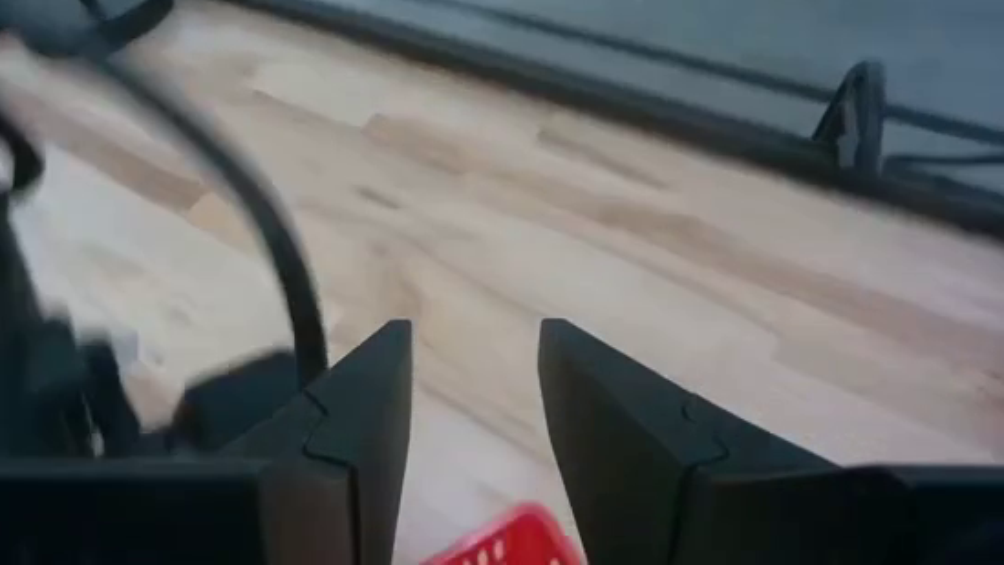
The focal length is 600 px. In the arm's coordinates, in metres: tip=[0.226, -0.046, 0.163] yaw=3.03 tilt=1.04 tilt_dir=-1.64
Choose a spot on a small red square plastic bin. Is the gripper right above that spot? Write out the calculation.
Small red square plastic bin: at (522, 540)
Spot straight below the gripper: (478, 525)
Error right in the image ≈ 0.016 m
Error up in the image ≈ -0.004 m
Image right, in the arm's axes = (cos(yaw), sin(yaw)) = (cos(3.03), sin(3.03)) = (-0.994, 0.111)
Image up, in the arm's axes = (-sin(yaw), cos(yaw)) = (-0.111, -0.994)
Move = error right * image right + error up * image up = 0.016 * (-0.994, 0.111) + (-0.004) * (-0.111, -0.994) = (-0.015, 0.006) m
Target = tip + move = (0.226, -0.046) + (-0.015, 0.006) = (0.211, -0.040) m
Distance to move = sqrt((-0.015)^2 + 0.006^2) = 0.016 m
Lined up (within 0.02 m)? 0.016 < 0.02, so yes
